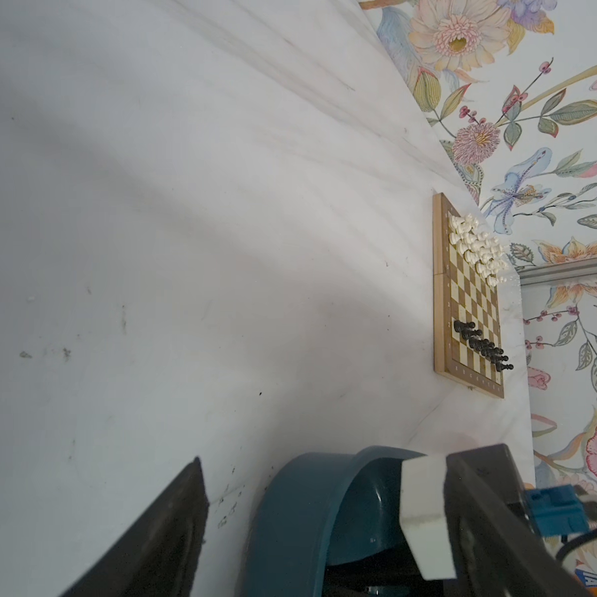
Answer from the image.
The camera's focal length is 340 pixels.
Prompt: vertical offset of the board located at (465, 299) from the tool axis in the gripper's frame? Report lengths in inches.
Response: 5.6 inches down

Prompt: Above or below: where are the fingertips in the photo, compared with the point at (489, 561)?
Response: above

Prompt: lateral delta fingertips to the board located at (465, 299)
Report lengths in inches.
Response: 8.2 inches right

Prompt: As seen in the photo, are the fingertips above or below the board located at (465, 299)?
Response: below

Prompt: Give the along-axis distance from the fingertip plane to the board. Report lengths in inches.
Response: 14.5 inches

